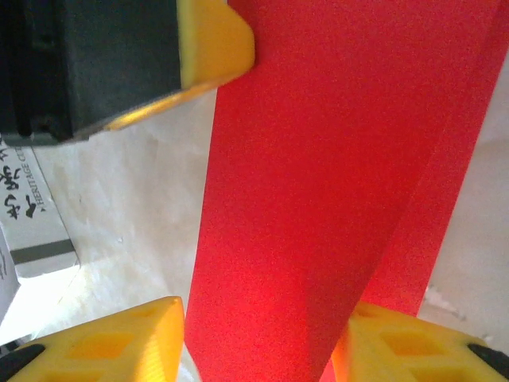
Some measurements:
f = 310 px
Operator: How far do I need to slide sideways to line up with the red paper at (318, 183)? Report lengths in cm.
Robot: Right by 2.3 cm.
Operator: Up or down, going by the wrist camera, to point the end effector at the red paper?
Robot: Up.
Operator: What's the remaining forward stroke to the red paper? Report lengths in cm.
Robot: 3.4 cm.
